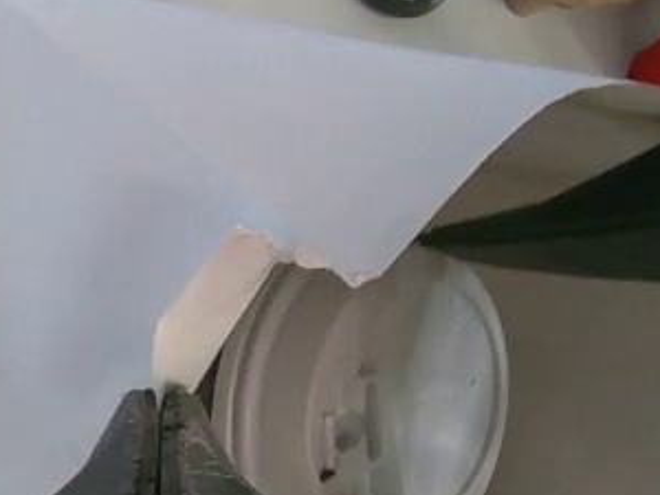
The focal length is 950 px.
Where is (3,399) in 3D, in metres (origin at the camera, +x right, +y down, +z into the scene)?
(-0.062, 0.029, 0.173)

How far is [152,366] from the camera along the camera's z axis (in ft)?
0.487

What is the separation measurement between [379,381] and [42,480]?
0.089 metres

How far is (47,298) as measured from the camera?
16.6cm

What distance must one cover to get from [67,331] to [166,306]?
2.6cm

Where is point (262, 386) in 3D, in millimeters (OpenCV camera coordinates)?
(-15, 30, 200)

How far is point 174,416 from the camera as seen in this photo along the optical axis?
13.0cm

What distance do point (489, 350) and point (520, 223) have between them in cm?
5.2

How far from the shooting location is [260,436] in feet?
0.654

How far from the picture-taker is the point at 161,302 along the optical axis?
0.150 m

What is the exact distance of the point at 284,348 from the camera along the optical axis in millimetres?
205

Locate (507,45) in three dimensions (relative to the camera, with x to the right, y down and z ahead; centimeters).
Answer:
(10.7, -12.6, 62.7)

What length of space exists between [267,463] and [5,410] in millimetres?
57

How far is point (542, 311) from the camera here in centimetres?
28.3

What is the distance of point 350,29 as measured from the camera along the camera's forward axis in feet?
1.862

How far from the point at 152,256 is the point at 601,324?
0.543 ft

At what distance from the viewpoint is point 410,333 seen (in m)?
0.233

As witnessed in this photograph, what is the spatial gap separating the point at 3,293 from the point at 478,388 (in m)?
0.124
